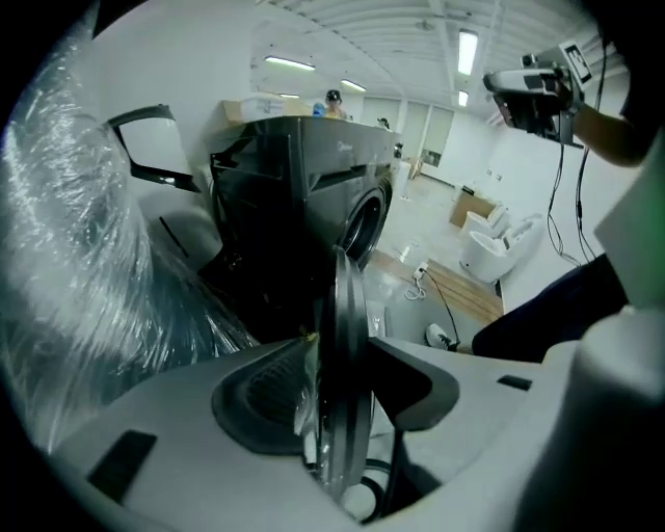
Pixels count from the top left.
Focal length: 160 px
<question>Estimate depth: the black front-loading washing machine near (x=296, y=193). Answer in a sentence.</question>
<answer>It's roughly 0.251 m from the lens.</answer>
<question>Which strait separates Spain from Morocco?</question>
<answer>The Strait of Gibraltar separates Spain from Morocco.</answer>
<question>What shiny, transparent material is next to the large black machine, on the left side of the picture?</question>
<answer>Clear plastic wrapping is next to the large black machine.</answer>
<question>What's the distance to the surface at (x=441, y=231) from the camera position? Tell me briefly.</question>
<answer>Around 2.177 m.</answer>
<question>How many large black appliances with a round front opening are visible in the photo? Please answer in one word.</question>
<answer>One</answer>
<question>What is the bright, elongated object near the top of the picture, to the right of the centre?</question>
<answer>A ceiling light</answer>
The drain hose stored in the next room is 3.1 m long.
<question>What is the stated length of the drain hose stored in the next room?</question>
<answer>The drain hose is stated to be 3.1 m long.</answer>
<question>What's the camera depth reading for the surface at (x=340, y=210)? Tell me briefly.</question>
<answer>0.356 m, roughly.</answer>
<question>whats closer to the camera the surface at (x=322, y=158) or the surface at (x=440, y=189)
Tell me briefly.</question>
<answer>Should be the surface at (x=322, y=158).</answer>
